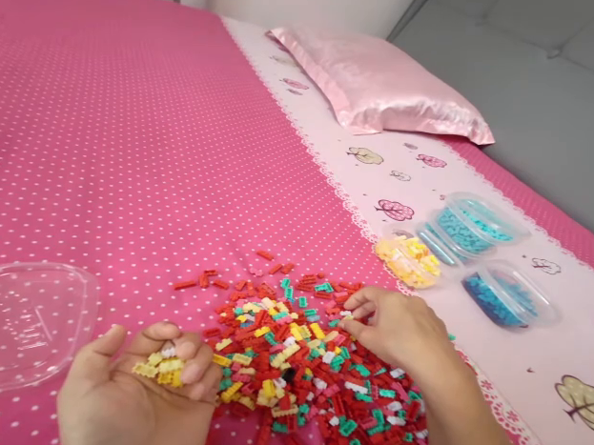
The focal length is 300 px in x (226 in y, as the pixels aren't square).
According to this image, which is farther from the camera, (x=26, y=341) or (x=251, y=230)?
(x=251, y=230)

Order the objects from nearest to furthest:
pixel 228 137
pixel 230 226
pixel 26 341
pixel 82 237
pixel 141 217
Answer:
pixel 26 341 → pixel 82 237 → pixel 141 217 → pixel 230 226 → pixel 228 137

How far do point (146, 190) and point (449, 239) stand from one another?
0.421m

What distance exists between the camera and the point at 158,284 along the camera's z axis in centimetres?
26.7

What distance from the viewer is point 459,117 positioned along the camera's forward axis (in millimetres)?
875

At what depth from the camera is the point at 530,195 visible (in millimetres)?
772

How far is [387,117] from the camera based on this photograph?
80.4cm

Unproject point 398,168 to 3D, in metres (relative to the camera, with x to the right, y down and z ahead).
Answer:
(0.218, -0.148, 0.678)

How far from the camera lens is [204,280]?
11.15 inches

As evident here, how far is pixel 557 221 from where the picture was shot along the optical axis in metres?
0.701

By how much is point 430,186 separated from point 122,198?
574mm

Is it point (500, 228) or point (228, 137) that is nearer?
point (500, 228)

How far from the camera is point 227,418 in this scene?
0.632 feet

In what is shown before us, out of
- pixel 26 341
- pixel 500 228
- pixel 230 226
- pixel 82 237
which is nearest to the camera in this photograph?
pixel 26 341

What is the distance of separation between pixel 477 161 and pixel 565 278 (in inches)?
18.87

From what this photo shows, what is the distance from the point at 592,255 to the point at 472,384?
25.71 inches

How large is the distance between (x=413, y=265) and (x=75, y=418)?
1.192ft

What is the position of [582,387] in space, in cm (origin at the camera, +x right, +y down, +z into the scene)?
(34.9, 26.5, 32.2)

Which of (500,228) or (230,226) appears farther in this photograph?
(500,228)

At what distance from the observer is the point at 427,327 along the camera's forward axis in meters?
0.225

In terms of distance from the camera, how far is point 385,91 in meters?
0.786

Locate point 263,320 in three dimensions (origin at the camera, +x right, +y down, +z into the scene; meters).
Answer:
(-0.030, 0.114, 0.251)

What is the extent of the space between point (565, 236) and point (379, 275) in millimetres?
549
